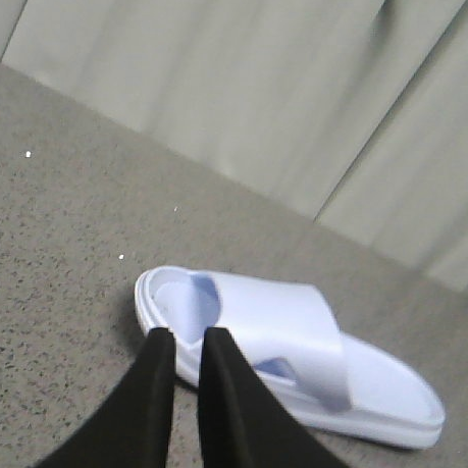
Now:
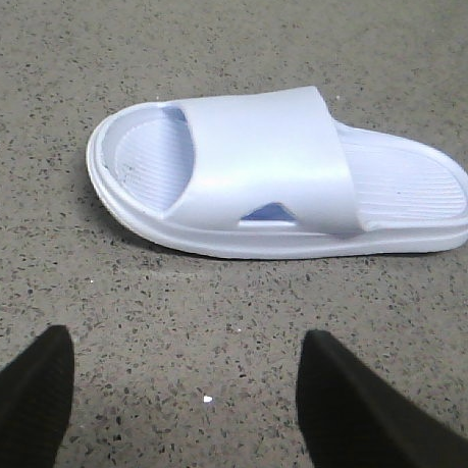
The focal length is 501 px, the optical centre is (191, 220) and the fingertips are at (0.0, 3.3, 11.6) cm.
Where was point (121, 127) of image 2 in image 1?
[162, 278]
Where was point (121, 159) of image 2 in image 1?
[159, 300]
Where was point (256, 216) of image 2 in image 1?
[264, 368]
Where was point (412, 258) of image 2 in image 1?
[387, 450]
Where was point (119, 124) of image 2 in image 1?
[161, 275]
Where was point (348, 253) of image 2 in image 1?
[334, 428]
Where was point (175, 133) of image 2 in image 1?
[198, 296]
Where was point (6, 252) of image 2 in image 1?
[52, 349]
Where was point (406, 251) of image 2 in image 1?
[383, 440]
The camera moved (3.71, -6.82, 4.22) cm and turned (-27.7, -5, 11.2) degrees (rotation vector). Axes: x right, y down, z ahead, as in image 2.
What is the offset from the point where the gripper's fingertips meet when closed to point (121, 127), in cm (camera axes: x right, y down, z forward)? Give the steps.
In image 1: (162, 278)
Lens distortion: small
Without the rotation = (162, 278) rotated by (27.7, 5, -11.2) degrees = (193, 29)
Disparity in y = 29 - 127 = -98 px
Pixels from centre = 29 - 220 = -191 px
Depth = (focal length * move down - pixels from centre * move ahead) / disparity = (501 * (-6.82) - (-191) * 4.22) / (-98) = (-3416.82 - (-806.02)) / (-98) = -2610.8 / (-98) = 26.6 cm
Right of the camera = (x - centre x) * depth / focal length = (121 - 191) * 26.6 / 501 = -3.7 cm
Down from the camera = (y - centre y) * depth / focal length = (127 - 220) * 26.6 / 501 = -4.9 cm
Offset = (right, down, depth) - fingertips = (-3.7, -4.9, 26.6) - (0.0, 3.3, 11.6) = (-3.7, -8.2, 15.0) cm
Between the fingers? no
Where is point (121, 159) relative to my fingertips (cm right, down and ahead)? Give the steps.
In image 1: (159, 300)
Lens distortion: small
Without the rotation = (159, 300) rotated by (27.7, 5, -11.2) degrees = (195, 53)
Disparity in y = 53 - 159 = -106 px
Pixels from centre = 53 - 220 = -167 px
Depth = (focal length * move down - pixels from centre * move ahead) / disparity = (501 * (-6.82) - (-167) * 4.22) / (-106) = (-3416.82 - (-704.74)) / (-106) = -2712.08 / (-106) = 25.6 cm
Right of the camera = (x - centre x) * depth / focal length = (121 - 191) * 25.6 / 501 = -3.6 cm
Down from the camera = (y - centre y) * depth / focal length = (159 - 220) * 25.6 / 501 = -3.1 cm
Offset = (right, down, depth) - fingertips = (-3.6, -3.1, 25.6) - (0.0, 3.3, 11.6) = (-3.6, -6.4, 14.0) cm
Between the fingers? no
